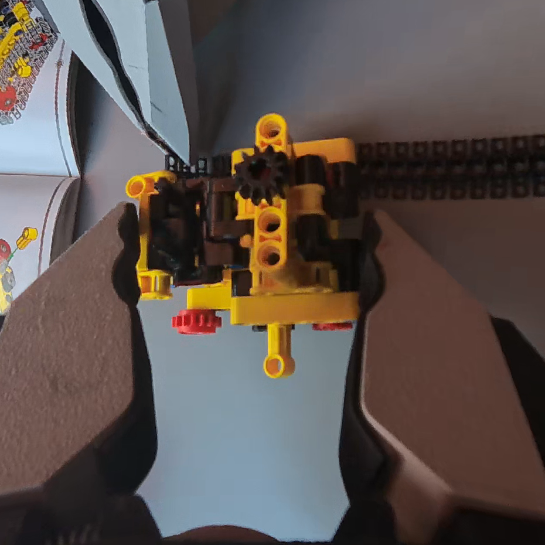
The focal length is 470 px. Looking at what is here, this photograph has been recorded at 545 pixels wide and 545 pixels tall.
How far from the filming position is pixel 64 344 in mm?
83

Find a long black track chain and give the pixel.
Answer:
[480,164]

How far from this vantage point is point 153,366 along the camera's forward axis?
20.1 centimetres

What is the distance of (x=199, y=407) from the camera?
0.642ft

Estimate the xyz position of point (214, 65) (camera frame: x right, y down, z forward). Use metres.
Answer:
(-0.026, -0.088, 0.195)

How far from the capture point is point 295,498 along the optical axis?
0.185m

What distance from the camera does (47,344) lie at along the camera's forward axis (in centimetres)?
8.3

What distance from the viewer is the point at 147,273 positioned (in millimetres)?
145

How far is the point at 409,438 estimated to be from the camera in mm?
71

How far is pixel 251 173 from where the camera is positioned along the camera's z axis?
124 millimetres

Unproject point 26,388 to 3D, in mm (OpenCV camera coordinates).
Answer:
(-40, 18, 75)

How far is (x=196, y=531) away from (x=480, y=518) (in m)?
0.163
